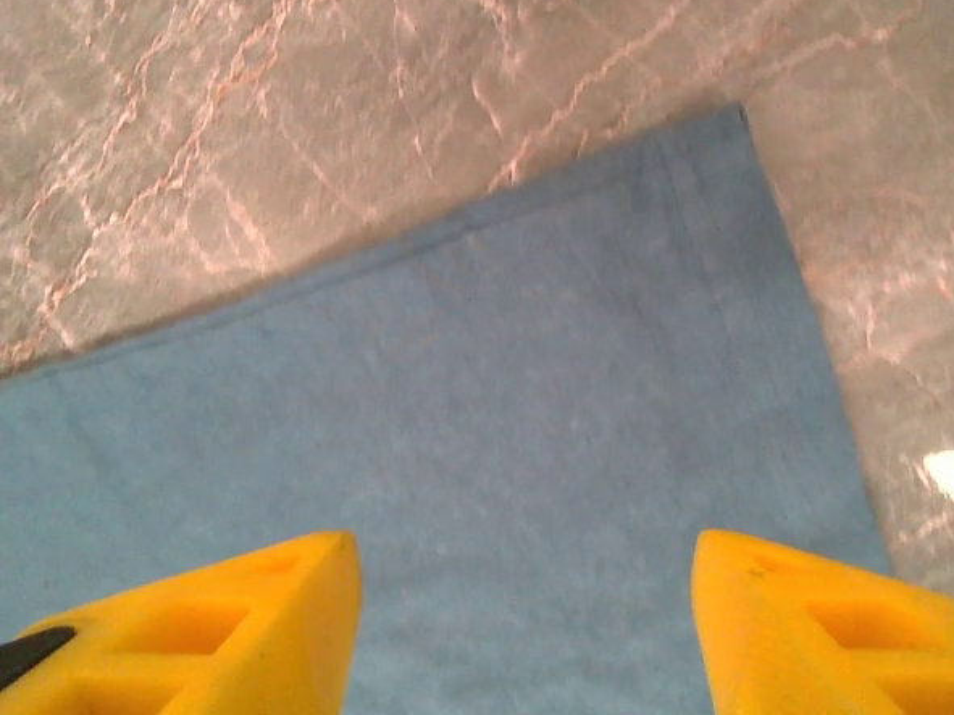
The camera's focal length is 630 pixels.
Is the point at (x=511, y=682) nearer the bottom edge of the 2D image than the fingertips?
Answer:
Yes.
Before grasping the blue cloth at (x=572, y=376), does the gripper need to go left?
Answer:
no
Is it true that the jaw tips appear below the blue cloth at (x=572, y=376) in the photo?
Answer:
Yes.
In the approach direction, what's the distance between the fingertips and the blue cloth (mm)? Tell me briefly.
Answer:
59 mm or so.
